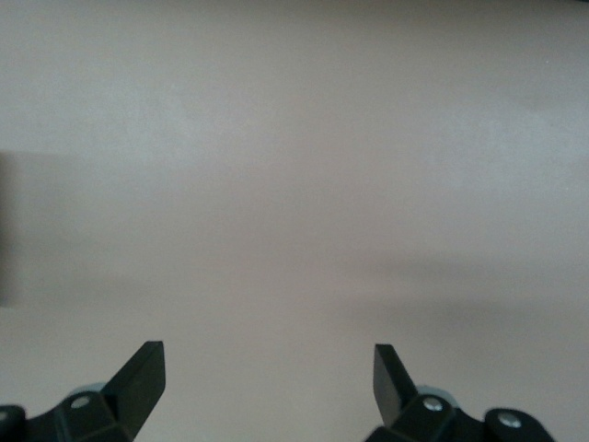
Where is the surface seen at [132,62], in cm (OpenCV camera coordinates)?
(-25.3, -24.6, 54.2)

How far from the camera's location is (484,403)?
594mm

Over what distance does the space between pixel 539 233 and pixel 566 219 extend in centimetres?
4.6

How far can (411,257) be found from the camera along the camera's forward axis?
568mm

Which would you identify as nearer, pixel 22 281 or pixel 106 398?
pixel 106 398

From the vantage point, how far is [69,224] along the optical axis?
1.878 feet

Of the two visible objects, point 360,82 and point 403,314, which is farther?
point 403,314

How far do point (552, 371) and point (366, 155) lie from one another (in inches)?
18.65

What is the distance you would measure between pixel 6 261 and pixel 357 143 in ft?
1.974

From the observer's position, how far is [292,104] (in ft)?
1.786

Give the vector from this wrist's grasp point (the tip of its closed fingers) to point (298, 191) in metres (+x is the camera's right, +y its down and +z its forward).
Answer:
(0.014, -0.107, 0.396)

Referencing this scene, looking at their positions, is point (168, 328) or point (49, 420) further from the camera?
point (168, 328)

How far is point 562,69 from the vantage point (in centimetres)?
53.0

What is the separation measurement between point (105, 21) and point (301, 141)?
34.8 centimetres

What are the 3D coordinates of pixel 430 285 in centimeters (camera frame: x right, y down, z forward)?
(21.5, 10.2, 57.3)

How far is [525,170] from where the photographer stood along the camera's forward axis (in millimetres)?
549

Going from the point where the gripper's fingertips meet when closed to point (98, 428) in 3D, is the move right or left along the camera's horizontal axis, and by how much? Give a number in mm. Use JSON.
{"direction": "left", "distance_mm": 43}

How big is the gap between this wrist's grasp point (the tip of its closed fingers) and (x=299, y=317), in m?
0.430

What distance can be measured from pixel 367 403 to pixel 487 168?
1.415 feet

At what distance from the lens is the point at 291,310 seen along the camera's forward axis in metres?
0.582

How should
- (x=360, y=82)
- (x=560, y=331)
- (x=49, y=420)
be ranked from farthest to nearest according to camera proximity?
(x=560, y=331)
(x=360, y=82)
(x=49, y=420)

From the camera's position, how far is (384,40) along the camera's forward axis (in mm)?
531

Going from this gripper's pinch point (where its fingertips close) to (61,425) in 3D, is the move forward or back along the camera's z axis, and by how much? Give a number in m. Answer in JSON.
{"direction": "back", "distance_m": 0.067}

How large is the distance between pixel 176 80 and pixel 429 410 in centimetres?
56.5

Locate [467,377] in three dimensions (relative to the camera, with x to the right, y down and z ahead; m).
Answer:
(0.285, 0.258, 0.589)

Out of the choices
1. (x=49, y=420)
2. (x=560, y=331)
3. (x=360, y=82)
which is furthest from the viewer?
(x=560, y=331)

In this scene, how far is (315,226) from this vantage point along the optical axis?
1.854 ft
